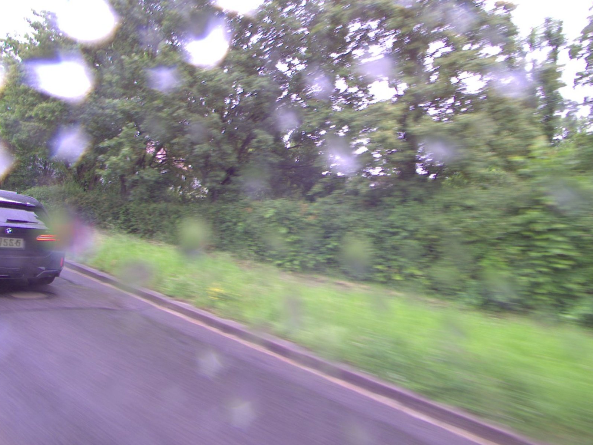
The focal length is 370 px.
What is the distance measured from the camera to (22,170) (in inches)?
1194

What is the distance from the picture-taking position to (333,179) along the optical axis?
12.0 meters

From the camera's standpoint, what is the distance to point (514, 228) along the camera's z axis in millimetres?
7770

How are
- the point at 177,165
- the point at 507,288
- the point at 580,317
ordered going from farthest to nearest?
the point at 177,165, the point at 507,288, the point at 580,317

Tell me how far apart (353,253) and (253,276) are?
11.2 ft

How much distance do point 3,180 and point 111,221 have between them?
24.4m

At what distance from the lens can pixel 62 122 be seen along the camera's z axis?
15896 millimetres

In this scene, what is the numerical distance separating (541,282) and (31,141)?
1999 centimetres

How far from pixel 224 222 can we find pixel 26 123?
1119cm

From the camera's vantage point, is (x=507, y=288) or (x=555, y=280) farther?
(x=507, y=288)

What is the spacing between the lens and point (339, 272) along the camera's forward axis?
1055 cm

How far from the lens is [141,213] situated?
54.1 feet

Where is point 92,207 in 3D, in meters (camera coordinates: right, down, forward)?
(-10.17, -0.69, 18.90)

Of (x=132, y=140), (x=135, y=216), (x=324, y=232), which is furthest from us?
(x=135, y=216)

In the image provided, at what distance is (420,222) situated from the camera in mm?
9434

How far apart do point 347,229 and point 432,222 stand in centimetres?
248

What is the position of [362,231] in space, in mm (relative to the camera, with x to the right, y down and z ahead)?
(1845, 241, 10065)

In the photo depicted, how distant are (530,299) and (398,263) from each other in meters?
3.04

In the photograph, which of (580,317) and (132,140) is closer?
(580,317)

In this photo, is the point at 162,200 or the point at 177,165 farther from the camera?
the point at 177,165

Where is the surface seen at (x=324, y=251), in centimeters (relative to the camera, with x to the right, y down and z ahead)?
(82, 83, 1077)

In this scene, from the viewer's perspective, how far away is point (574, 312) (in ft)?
22.6

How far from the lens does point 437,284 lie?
888 cm
